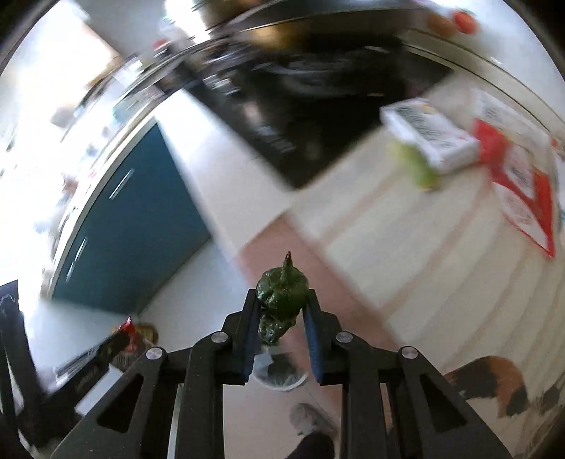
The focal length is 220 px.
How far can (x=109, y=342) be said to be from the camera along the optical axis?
164mm

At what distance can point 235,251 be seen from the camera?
9.24 inches

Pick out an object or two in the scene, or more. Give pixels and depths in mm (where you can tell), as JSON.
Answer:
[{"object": "white box", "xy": [430, 138], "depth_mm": 171}, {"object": "dark green wrinkled pepper", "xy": [280, 294], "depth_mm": 103}, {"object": "calico cat", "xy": [491, 385]}, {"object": "white bin", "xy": [280, 374], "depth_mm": 718}, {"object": "wrapper", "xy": [131, 346]}, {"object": "black stove", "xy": [317, 106], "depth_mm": 272}]

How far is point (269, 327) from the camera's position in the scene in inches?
4.31

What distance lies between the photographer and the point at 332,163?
0.751 feet

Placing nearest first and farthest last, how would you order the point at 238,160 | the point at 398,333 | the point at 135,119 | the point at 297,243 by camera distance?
the point at 398,333 < the point at 297,243 < the point at 238,160 < the point at 135,119

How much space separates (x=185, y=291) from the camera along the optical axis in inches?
49.16

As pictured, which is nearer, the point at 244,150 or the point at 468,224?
the point at 468,224

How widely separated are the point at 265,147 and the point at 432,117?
220 mm

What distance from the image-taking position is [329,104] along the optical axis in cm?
26.6

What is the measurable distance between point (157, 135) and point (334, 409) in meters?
1.33

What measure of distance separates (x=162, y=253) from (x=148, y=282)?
276 mm

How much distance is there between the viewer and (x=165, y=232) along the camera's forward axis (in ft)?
3.37

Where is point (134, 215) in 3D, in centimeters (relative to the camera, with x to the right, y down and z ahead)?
(-66.3, -11.2, 82.8)

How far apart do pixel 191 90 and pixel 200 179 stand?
17.47 inches

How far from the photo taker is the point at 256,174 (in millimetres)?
264

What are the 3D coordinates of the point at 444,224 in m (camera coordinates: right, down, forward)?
(0.151, -0.014, 0.161)
